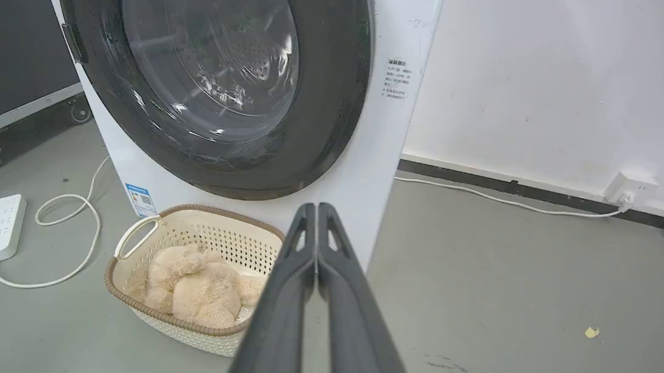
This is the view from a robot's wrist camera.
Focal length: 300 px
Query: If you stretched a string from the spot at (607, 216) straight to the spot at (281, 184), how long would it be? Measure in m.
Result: 1.041 m
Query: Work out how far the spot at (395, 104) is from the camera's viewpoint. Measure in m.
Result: 0.400 m
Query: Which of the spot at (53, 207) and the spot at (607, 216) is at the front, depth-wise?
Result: the spot at (53, 207)
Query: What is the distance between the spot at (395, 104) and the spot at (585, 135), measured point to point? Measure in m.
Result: 0.776 m
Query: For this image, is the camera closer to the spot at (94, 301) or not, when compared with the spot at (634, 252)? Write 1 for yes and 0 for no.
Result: 1
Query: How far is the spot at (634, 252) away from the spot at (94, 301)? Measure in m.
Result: 1.376 m
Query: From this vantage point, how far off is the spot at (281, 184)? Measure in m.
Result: 0.476 m
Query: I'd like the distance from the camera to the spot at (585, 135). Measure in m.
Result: 0.862 m
